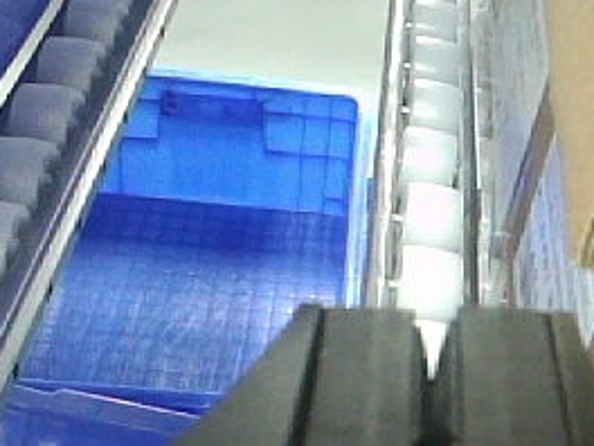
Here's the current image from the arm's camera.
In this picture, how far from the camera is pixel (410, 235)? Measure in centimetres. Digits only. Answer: 38.3
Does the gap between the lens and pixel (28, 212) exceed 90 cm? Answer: no
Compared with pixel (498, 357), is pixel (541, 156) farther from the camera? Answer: yes
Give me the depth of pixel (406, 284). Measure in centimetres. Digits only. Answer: 36.3
